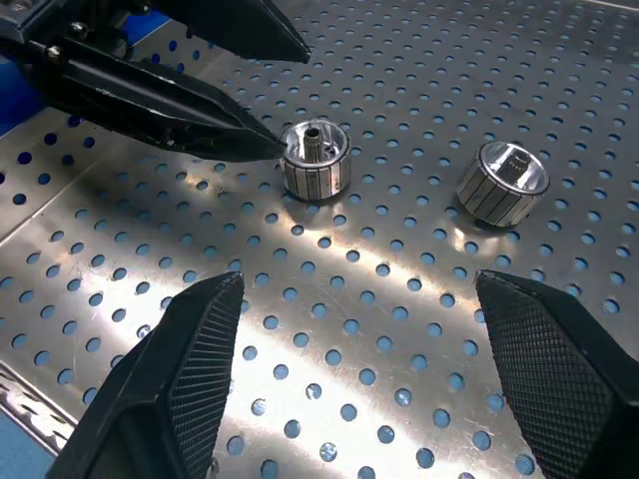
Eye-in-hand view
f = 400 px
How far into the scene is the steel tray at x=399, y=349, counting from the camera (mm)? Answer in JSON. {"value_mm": 161}
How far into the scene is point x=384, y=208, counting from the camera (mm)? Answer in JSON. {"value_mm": 203}
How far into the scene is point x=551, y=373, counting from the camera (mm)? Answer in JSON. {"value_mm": 71}
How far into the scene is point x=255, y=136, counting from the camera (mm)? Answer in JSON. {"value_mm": 149}
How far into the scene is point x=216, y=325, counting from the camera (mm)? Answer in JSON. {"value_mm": 83}
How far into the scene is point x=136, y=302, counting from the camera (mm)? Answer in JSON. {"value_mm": 174}
